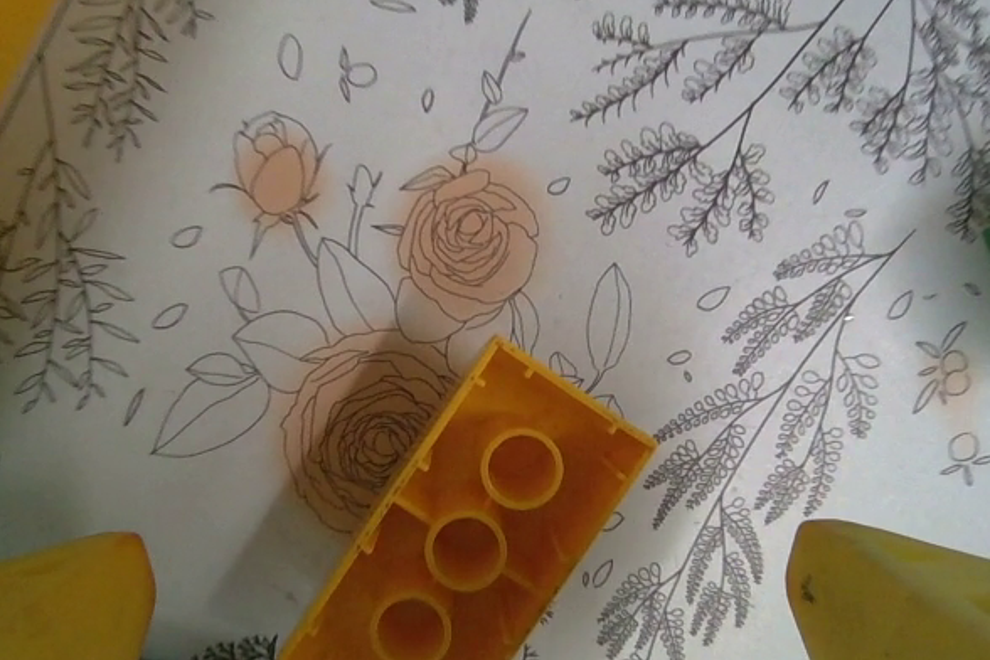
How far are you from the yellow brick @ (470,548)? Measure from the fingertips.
1.6 centimeters
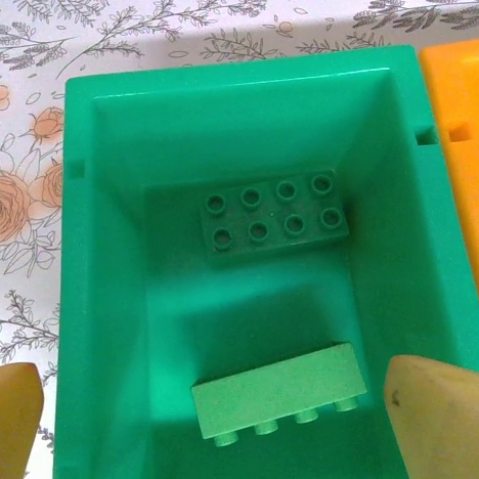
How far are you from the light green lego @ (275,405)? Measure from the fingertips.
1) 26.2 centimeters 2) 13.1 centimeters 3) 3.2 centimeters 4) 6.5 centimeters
4
